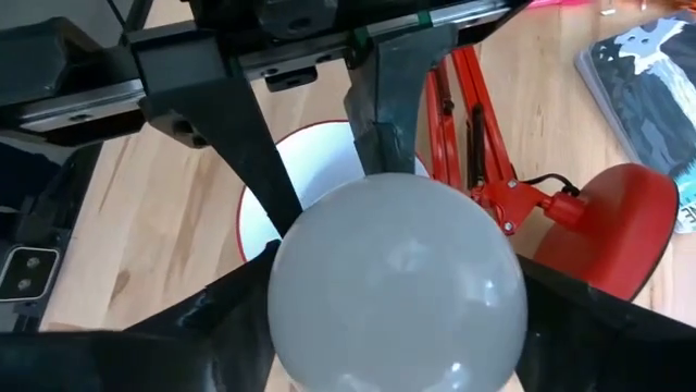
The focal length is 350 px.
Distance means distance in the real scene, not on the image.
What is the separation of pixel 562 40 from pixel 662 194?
26.0 centimetres

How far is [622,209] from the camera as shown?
21.3cm

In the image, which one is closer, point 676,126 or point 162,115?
point 162,115

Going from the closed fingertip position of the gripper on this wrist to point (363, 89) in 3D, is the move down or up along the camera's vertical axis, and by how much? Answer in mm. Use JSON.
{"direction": "up", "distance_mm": 53}

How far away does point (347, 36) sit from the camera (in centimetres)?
11.1

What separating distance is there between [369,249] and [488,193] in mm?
245

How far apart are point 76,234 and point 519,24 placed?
1.669 ft

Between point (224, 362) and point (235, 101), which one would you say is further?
point (235, 101)

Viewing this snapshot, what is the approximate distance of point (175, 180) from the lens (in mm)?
341

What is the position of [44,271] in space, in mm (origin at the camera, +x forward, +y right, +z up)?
(301, -268, -63)

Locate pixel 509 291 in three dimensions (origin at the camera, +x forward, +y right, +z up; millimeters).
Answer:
(72, 32, -19)

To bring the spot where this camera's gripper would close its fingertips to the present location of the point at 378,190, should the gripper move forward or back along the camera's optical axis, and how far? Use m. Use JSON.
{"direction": "back", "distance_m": 0.031}

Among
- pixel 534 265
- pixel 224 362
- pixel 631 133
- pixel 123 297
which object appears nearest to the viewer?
pixel 224 362

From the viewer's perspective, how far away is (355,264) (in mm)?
70

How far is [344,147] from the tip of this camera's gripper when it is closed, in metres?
0.143

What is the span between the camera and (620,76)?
377 millimetres

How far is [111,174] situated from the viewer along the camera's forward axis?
0.339 meters

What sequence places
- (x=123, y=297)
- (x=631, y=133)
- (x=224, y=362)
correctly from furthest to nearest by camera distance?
(x=631, y=133) → (x=123, y=297) → (x=224, y=362)

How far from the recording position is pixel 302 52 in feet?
0.380

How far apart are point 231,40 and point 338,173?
14.7 cm

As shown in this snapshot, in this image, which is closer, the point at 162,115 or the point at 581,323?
the point at 581,323

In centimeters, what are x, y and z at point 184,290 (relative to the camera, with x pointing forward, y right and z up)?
(32.2, -15.6, -8.4)

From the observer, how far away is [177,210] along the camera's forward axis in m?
0.335

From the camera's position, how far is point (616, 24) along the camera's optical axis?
39.9cm

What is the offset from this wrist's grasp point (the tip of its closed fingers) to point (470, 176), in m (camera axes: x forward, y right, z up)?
(0.196, 0.091, 0.037)

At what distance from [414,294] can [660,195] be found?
222 mm

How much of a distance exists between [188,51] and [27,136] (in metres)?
0.062
